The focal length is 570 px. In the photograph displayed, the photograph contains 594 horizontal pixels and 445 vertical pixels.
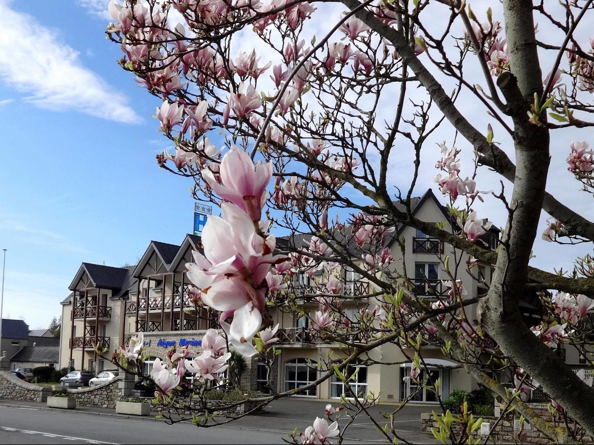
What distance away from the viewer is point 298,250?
2773mm

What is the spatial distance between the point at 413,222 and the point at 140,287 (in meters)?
34.7

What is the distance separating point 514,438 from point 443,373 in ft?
66.1

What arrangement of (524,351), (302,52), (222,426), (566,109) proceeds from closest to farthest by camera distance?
(566,109) < (524,351) < (302,52) < (222,426)

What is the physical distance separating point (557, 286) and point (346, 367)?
1046 mm

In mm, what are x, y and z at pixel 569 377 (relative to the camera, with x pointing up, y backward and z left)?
(-532, -1950, -931)

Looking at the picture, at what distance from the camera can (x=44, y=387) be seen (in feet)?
76.6

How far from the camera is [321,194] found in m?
4.36

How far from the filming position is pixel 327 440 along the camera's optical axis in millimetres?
2920

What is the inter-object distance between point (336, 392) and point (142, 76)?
85.0ft

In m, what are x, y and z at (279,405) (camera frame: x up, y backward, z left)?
(-7.18, -22.28, 0.70)

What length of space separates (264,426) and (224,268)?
1492 centimetres

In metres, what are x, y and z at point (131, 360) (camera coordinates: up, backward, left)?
(-0.86, -3.55, 1.03)

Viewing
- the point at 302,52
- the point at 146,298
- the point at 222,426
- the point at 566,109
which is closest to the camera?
the point at 566,109

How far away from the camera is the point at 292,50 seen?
11.8 feet

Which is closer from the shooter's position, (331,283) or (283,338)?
(331,283)

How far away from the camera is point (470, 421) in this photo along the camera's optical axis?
6.70ft

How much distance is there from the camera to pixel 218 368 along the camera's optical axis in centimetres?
249

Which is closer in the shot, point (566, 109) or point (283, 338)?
point (566, 109)

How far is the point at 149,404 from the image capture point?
19.3 metres

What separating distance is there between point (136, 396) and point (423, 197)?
1433cm

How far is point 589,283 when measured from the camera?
2.63 metres

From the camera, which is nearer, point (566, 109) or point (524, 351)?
point (566, 109)
